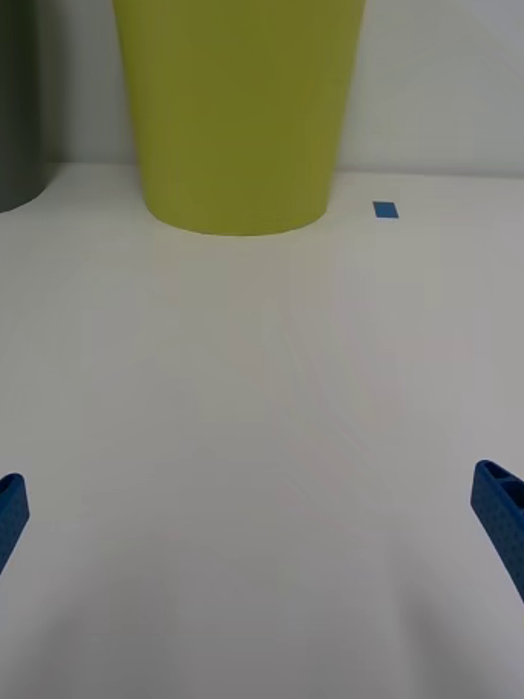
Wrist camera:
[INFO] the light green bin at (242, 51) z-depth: 372 mm.
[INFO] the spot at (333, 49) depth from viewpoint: 397 mm.
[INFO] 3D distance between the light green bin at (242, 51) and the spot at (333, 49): 67 mm.
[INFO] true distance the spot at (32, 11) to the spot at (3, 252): 200 mm.
